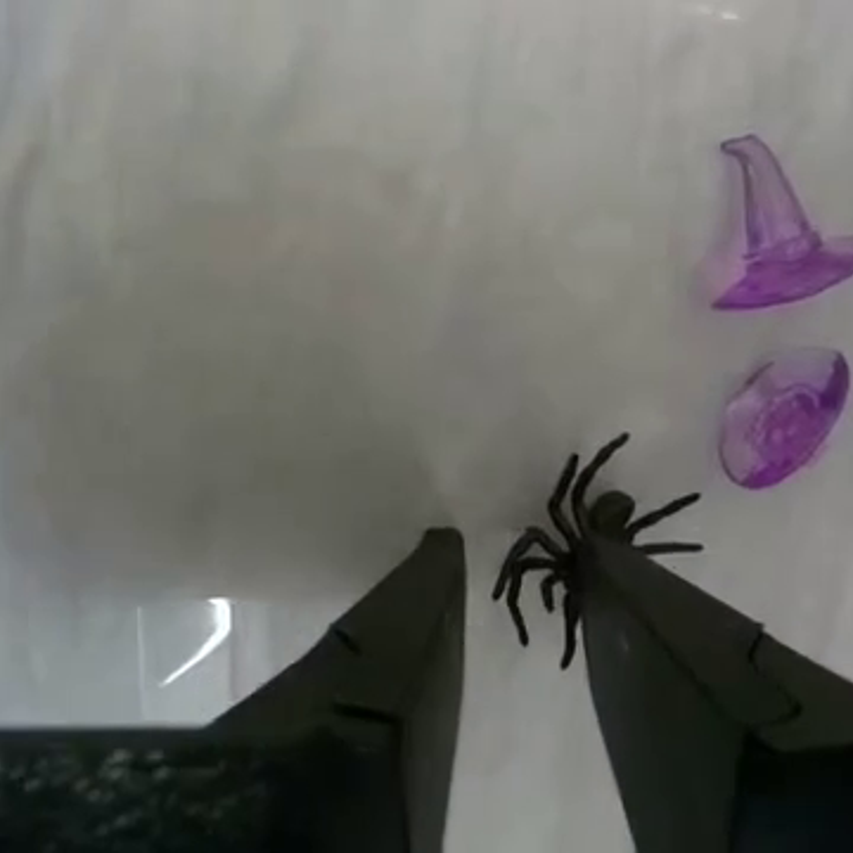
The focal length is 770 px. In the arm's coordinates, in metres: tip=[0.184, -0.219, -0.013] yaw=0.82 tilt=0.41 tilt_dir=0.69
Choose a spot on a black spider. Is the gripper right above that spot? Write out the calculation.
Black spider: at (588, 543)
Going straight down, the gripper lands at: (524, 566)
Gap right in the picture ~ 0.005 m
Gap up in the picture ~ 0.008 m
Picture right, in the arm's axes = (cos(yaw), sin(yaw)) = (cos(0.82), sin(0.82)) = (0.682, 0.731)
Picture up, in the arm's axes = (-sin(yaw), cos(yaw)) = (-0.731, 0.682)
Move = gap right * picture right + gap up * picture up = 0.005 * (0.682, 0.731) + 0.008 * (-0.731, 0.682) = (-0.002, 0.009) m
Target = tip + move = (0.184, -0.219) + (-0.002, 0.009) = (0.182, -0.210) m
Distance to move = sqrt((-0.002)**2 + 0.009**2) = 0.009 m
Lined up (within 0.02 m)? 0.009 < 0.02, so yes
